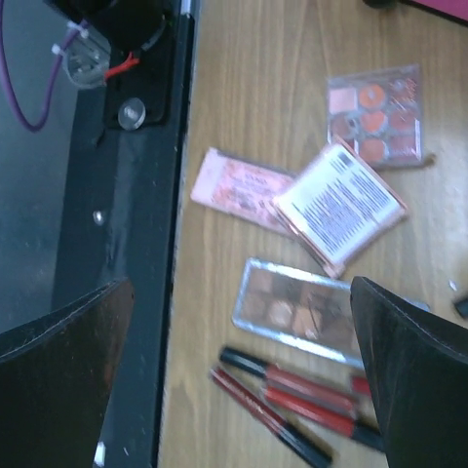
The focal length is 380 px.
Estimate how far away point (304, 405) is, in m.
0.26
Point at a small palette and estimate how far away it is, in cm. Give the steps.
Location: (374, 106)
Opposite edges: (372, 72), (377, 167)
Span in pixels = √((377 − 372)² + (167 − 72)²) = 95 px
Actual span ≈ 6.8 cm
Distance from the camera = focal length × actual span ÷ span in pixels = 380 × 6.8 ÷ 95 = 27.2 cm
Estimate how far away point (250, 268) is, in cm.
28.7
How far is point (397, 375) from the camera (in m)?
0.10
